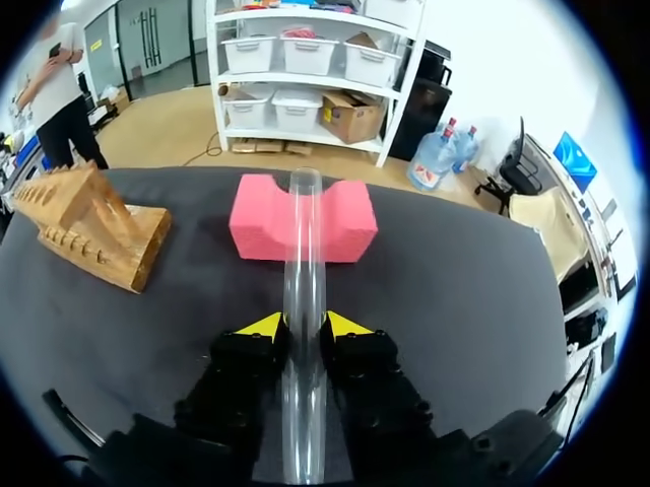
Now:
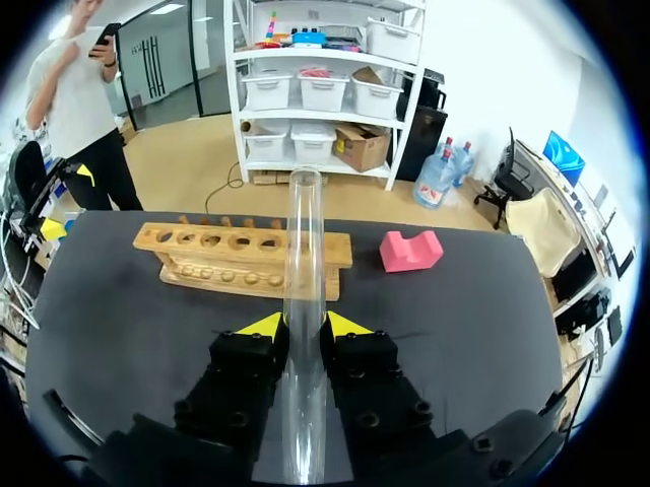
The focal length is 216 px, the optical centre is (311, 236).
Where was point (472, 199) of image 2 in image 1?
[473, 188]
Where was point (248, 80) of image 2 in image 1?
[228, 42]
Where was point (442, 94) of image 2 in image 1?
[447, 70]
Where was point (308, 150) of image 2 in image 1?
[290, 117]
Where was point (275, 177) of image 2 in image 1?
[255, 145]
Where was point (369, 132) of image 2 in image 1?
[360, 101]
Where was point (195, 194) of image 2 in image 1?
[173, 161]
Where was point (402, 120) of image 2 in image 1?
[398, 90]
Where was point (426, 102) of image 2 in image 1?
[428, 77]
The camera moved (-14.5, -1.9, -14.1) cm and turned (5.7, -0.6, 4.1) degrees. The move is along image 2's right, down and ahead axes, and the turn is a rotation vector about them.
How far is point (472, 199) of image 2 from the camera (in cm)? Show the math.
In image 1: (473, 188)
Lens distortion: too large to triangulate
Estimated depth ≈ 167.7 cm
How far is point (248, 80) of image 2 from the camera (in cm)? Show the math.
In image 1: (228, 42)
Lens distortion: too large to triangulate
Estimated depth ≈ 97.8 cm
